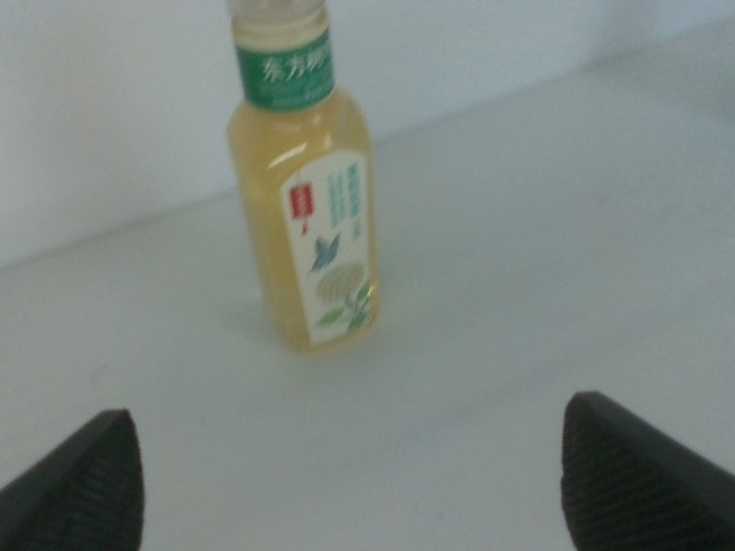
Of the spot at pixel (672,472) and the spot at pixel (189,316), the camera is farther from the spot at pixel (189,316).
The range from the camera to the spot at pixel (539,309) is 398 millimeters.
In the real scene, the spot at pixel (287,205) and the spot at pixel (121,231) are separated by 214 millimeters, point to point.
